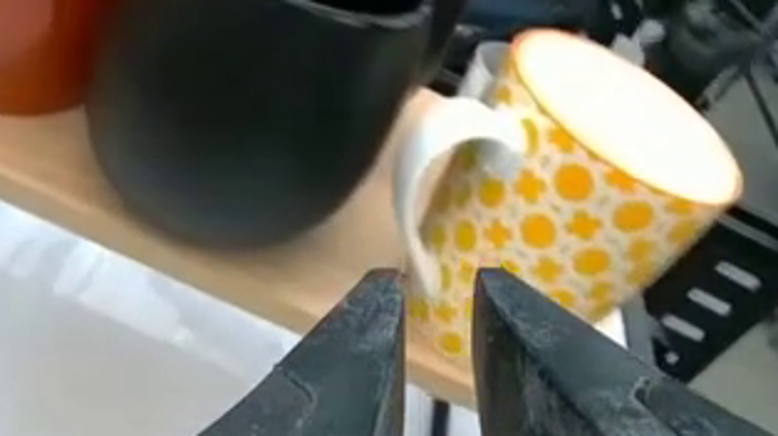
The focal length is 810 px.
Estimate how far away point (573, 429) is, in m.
0.07
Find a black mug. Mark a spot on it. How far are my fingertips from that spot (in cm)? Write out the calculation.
Where the fingertips would meet: at (442, 317), depth ≈ 11.0 cm
Black mug: at (251, 58), depth ≈ 22.6 cm
Ahead = object depth - fingertip depth = 22.6 - 11.0 = 11.6 cm
Right of the fingertips ≈ -4.3 cm
Down from the fingertips ≈ -5.2 cm
Total distance = √(ahead² + right² + down²) = √(11.6² + (-4.3)² + (-5.2)²) = 13.4 cm
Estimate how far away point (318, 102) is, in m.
0.23
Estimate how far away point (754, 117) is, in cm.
349.4
